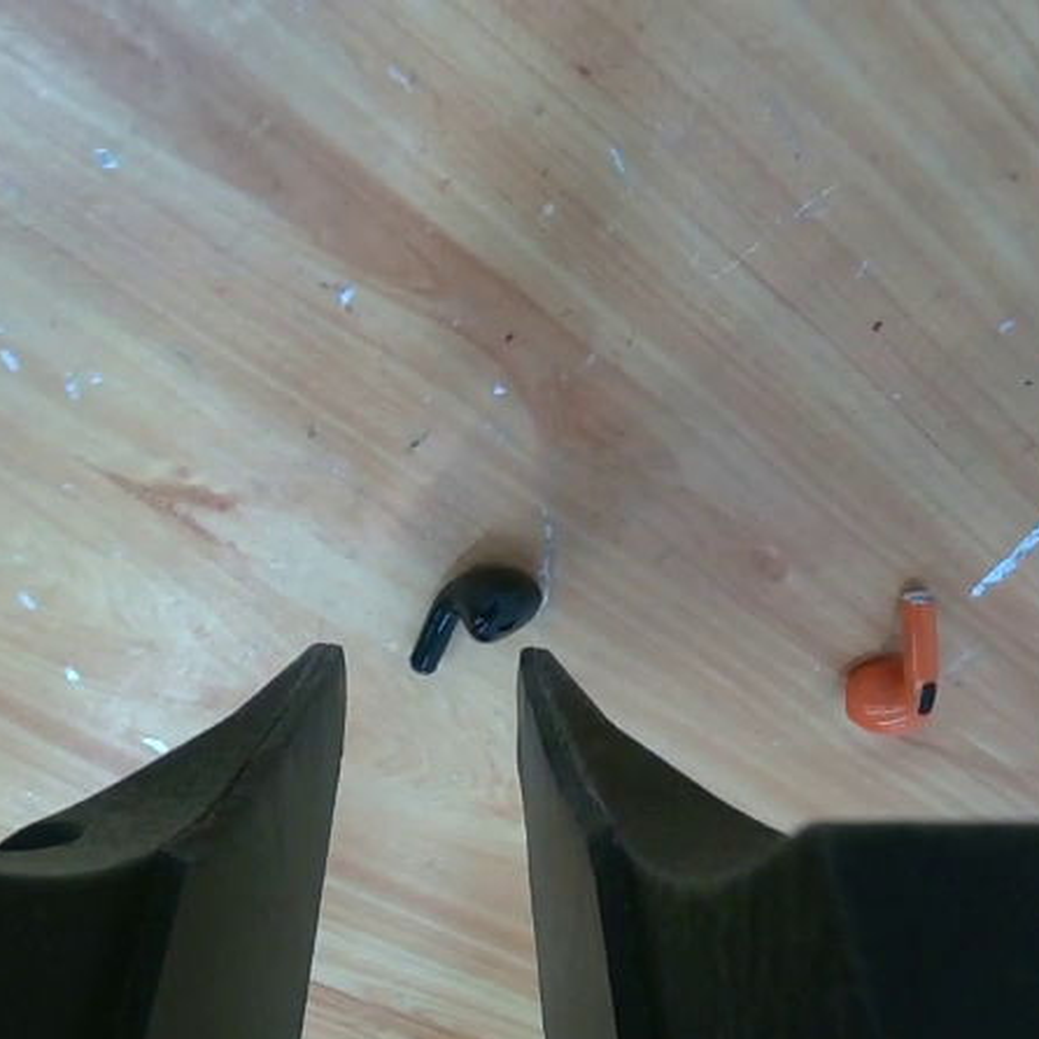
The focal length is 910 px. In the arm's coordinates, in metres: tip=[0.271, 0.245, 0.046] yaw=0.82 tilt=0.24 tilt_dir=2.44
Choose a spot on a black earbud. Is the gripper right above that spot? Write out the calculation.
Black earbud: pixel (492, 599)
Where the gripper would land: (437, 558)
Offset right in the picture: about 0.011 m
Offset up in the picture: about -0.005 m
Picture right, in the arm's axes = (cos(yaw), sin(yaw)) = (cos(0.82), sin(0.82)) = (0.682, 0.731)
Picture up, in the arm's axes = (-sin(yaw), cos(yaw)) = (-0.731, 0.682)
Move = offset right * picture right + offset up * picture up = 0.011 * (0.682, 0.731) + (-0.005) * (-0.731, 0.682) = (0.011, 0.005) m
New position = tip + move = (0.271, 0.245) + (0.011, 0.005) = (0.282, 0.250) m
Distance to move = sqrt(0.011^2 + 0.005^2) = 0.012 m
Lined up (within 0.02 m)? 0.012 < 0.02, so yes
